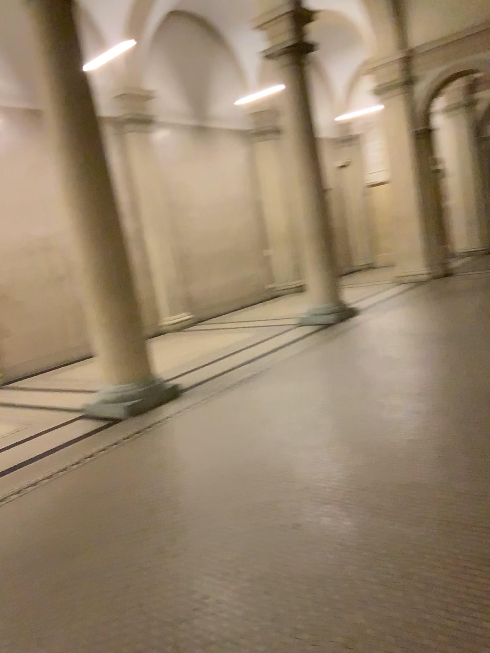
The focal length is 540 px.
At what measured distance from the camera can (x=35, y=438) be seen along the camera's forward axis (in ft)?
16.1

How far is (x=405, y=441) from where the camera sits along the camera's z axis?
11.4 ft

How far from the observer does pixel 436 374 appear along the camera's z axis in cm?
466

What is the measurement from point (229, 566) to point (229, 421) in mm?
2143

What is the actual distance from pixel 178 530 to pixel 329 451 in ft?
3.79

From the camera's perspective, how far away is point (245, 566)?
243 cm

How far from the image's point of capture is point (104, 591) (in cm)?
243

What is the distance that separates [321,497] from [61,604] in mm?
1368

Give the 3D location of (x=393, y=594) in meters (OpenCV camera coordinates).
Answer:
(0.57, 1.05, 2.08)

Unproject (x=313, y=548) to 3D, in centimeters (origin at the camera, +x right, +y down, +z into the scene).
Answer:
(32, 104, 247)

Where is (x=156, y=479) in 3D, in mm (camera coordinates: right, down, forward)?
(-584, 1062, 3598)

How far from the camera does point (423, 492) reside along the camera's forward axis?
279cm

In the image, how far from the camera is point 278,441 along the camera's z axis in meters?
3.90

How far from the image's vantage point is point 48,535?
306 cm

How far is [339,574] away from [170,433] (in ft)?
8.15

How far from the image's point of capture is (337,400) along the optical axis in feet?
14.9
